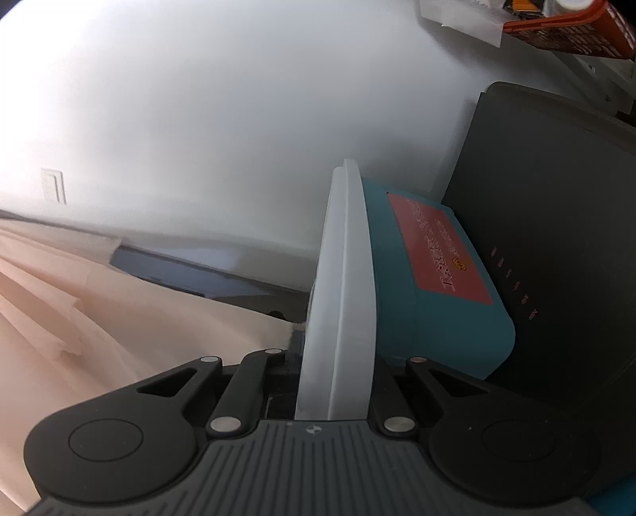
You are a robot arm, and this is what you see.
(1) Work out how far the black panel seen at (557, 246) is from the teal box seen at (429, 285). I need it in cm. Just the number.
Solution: 11.6
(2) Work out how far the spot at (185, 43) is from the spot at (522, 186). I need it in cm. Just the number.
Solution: 49.1
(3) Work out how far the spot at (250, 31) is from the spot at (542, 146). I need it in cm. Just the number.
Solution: 40.4
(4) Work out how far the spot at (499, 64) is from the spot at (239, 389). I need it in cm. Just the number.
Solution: 53.2
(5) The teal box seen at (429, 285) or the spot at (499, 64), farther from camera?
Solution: spot at (499, 64)
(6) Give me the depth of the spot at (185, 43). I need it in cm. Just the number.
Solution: 32.3
